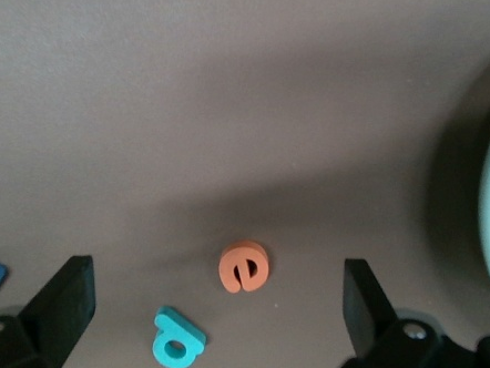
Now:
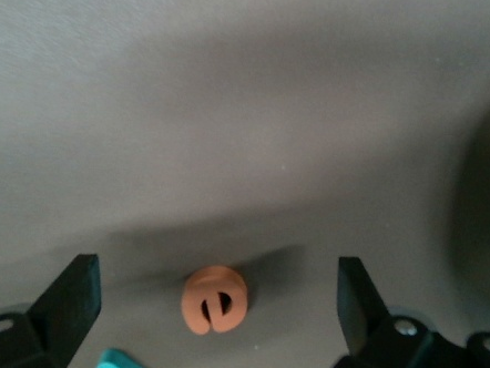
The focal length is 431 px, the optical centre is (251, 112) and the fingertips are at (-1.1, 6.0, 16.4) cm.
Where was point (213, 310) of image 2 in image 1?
[242, 274]
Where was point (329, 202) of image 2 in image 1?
[330, 190]
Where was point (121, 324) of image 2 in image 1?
[171, 284]
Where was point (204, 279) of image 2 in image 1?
[235, 249]
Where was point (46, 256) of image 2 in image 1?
[105, 234]
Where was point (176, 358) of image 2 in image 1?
[215, 312]
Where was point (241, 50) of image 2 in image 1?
[252, 70]
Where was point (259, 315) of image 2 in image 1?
[278, 278]
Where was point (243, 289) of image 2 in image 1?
[265, 258]
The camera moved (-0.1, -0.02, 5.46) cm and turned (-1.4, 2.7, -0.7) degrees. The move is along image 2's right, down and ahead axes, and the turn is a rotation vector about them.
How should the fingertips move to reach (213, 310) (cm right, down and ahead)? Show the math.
In image 1: (242, 274)
Lens distortion: small
With the camera's turn undone = (242, 274) rotated by (1.4, -2.7, 0.7) degrees = (220, 262)
Disparity in y = 262 - 310 = -48 px
Pixels from centre = 262 - 112 = 150 px
Depth = (focal length · move down - pixels from centre · move ahead) / disparity = (431 · (-0.02) - 150 · 5.46) / (-48) = (-8.62 - 819) / (-48) = -827.62 / (-48) = 17.2 cm
Right of the camera = (x - centre x) · depth / focal length = (213 - 251) · 17.2 / 431 = -1.5 cm
Down from the camera = (y - centre y) · depth / focal length = (310 - 112) · 17.2 / 431 = 7.9 cm
Offset = (right, down, depth) - fingertips = (-1.5, 7.9, 17.2) - (-1.1, 6.0, 16.4) = (-0.4, 1.9, 0.8) cm
Would the fingertips close on that exact spot? no
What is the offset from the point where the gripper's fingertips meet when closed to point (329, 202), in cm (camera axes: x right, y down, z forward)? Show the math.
In image 1: (330, 190)
Lens distortion: small
With the camera's turn undone = (330, 190) rotated by (1.4, -2.7, 0.7) degrees = (308, 179)
Disparity in y = 179 - 202 = -23 px
Pixels from centre = 179 - 112 = 67 px
Depth = (focal length · move down - pixels from centre · move ahead) / disparity = (431 · (-0.02) - 67 · 5.46) / (-23) = (-8.62 - 365.82) / (-23) = -374.44 / (-23) = 16.3 cm
Right of the camera = (x - centre x) · depth / focal length = (329 - 251) · 16.3 / 431 = 2.9 cm
Down from the camera = (y - centre y) · depth / focal length = (202 - 112) · 16.3 / 431 = 3.4 cm
Offset = (right, down, depth) - fingertips = (2.9, 3.4, 16.3) - (-1.1, 6.0, 16.4) = (4.0, -2.6, -0.1) cm
Would the fingertips close on that exact spot? no
